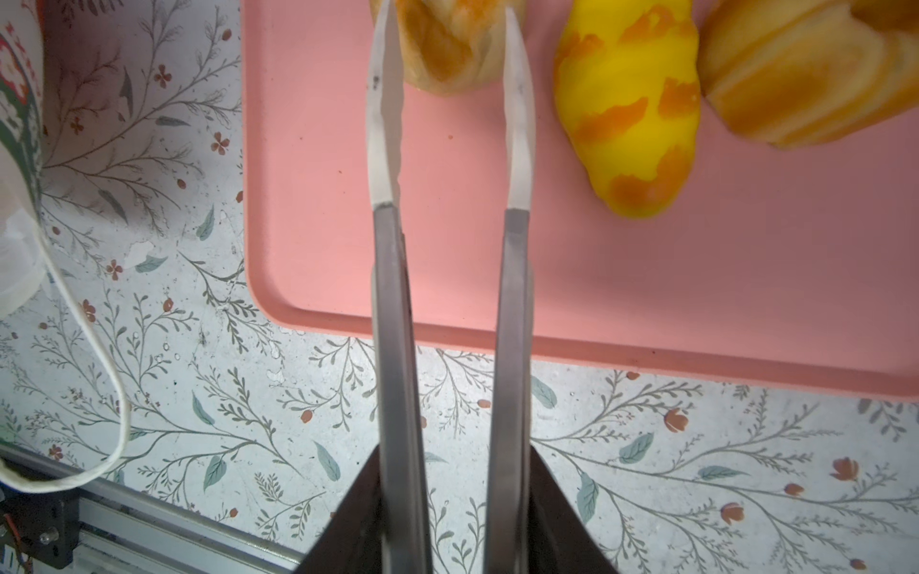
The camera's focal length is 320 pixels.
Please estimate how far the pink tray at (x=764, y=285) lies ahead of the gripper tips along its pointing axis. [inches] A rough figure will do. Ignoring sideways offset, the pink tray at (x=764, y=285) is ahead of the fingertips along the gripper's pointing direction by 3 in.
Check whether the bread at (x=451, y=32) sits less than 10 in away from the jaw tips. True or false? True.
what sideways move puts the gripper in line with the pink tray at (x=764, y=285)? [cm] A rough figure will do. The left/right gap between the gripper fingers and the pink tray at (x=764, y=285) measures 16 cm right.
